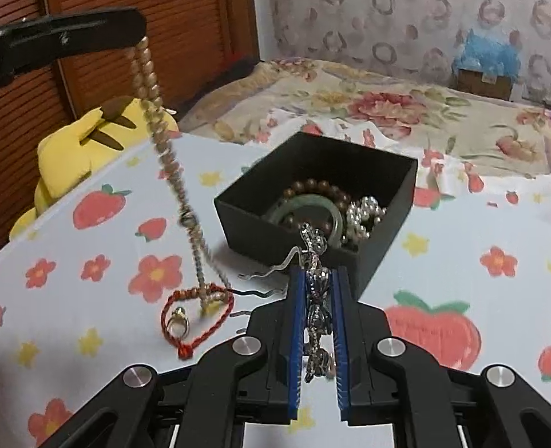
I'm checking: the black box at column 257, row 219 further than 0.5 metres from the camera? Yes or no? No.
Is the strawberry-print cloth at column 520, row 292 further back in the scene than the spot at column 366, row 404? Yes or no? Yes.
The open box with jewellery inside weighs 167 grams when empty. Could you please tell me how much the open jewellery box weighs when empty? It weighs 167 grams when empty.
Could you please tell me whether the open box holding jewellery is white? No, it's black.
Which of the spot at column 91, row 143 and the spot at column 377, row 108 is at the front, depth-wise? The spot at column 91, row 143.
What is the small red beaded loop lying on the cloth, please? It looks like a bracelet.
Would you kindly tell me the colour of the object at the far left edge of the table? It's yellow.
